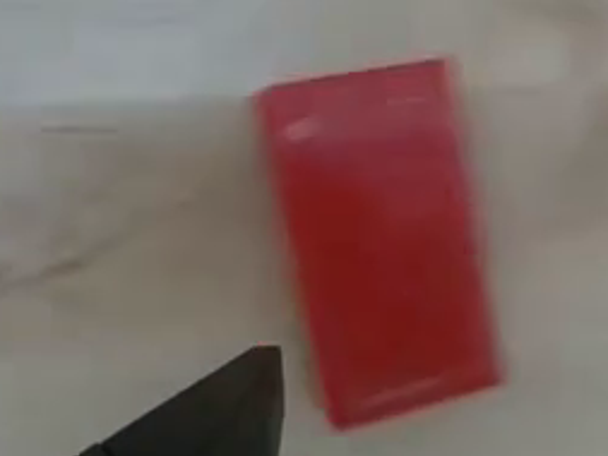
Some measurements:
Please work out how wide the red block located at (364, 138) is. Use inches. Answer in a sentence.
Width-wise, the red block located at (364, 138) comes in at 1.4in.
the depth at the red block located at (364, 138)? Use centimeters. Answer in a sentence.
The depth of the red block located at (364, 138) is 14.0cm.
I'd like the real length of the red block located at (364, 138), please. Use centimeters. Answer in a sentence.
The true length of the red block located at (364, 138), not its pixel size, is 6.2cm.
